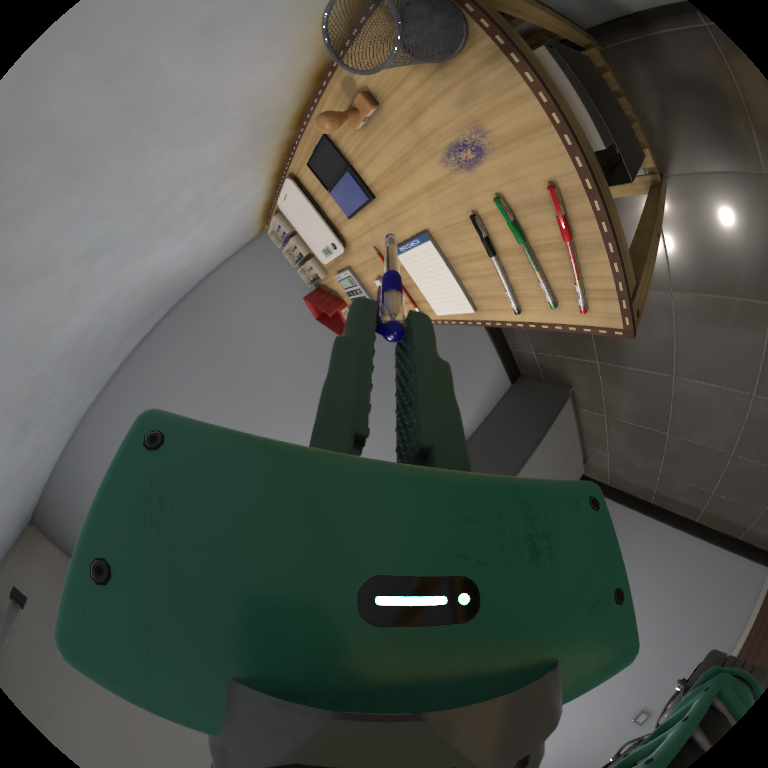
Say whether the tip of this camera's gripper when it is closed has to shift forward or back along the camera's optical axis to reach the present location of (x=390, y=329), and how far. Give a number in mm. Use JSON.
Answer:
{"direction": "back", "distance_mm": 30}

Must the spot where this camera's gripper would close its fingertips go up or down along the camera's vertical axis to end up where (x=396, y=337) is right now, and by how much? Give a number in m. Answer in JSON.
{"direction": "down", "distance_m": 0.019}

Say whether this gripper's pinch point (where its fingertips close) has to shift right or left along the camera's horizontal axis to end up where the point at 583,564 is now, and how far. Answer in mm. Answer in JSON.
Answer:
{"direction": "right", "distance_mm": 39}

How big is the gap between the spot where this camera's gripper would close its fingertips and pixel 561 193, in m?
0.230

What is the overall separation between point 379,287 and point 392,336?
4.1 centimetres

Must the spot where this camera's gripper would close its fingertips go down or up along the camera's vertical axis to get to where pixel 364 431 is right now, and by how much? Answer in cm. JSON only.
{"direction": "down", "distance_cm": 4.9}

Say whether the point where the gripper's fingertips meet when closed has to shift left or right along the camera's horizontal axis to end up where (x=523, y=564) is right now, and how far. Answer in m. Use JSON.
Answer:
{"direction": "right", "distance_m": 0.023}

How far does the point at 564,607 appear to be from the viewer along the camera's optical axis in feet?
0.116

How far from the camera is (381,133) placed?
0.290 meters

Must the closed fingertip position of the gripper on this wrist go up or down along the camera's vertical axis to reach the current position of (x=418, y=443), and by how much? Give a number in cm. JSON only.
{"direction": "down", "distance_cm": 5.3}

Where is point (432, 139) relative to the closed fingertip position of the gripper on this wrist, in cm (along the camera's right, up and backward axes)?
(5.4, 24.3, -11.3)

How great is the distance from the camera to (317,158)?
409 millimetres

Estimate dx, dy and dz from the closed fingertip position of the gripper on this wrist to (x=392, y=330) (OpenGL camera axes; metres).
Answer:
(0.002, -0.017, 0.030)

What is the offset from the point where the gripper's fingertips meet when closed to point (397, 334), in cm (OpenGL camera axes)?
(0.4, -1.8, 2.9)

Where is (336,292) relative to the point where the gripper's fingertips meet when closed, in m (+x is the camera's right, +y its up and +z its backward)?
(-0.148, 0.246, -0.733)

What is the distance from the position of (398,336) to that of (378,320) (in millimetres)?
10

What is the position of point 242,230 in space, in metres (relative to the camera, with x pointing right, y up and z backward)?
(-0.439, 0.477, -0.758)

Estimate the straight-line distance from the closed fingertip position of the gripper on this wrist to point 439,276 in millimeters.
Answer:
342

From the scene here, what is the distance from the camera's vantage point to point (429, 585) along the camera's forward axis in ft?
0.117
